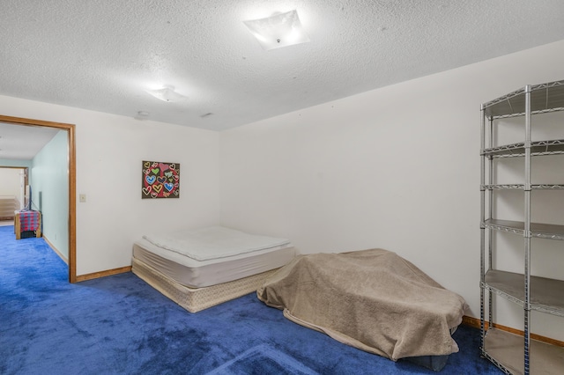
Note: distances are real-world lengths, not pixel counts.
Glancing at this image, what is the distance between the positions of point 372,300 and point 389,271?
363mm

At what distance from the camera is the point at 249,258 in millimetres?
2975

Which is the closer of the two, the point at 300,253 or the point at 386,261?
the point at 386,261

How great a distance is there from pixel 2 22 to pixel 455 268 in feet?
12.3

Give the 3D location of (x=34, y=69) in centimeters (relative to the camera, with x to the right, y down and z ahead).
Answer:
(-215, -103, 230)

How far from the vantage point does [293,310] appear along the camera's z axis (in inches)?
96.0

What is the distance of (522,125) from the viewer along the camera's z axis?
204 centimetres

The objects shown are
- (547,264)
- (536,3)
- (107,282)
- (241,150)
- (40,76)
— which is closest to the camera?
(536,3)

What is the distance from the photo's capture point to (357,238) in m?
2.92

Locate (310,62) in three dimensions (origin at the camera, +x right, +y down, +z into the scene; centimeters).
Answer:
(24, -105, 222)

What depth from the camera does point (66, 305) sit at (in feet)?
8.82

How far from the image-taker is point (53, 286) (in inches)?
125

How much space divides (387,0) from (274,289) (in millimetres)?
2462

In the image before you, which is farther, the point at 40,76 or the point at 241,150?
the point at 241,150

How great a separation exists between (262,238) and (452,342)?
2445mm

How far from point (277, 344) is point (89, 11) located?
2.53m

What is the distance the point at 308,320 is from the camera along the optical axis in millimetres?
2303

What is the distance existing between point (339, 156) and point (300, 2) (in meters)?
1.82

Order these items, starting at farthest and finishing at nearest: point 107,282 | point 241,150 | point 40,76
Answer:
point 241,150
point 107,282
point 40,76

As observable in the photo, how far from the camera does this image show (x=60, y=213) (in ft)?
14.9

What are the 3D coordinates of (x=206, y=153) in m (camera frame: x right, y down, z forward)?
(-1.33, -0.60, 4.70)

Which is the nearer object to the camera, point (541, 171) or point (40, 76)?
point (541, 171)

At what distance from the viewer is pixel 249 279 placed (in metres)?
3.01
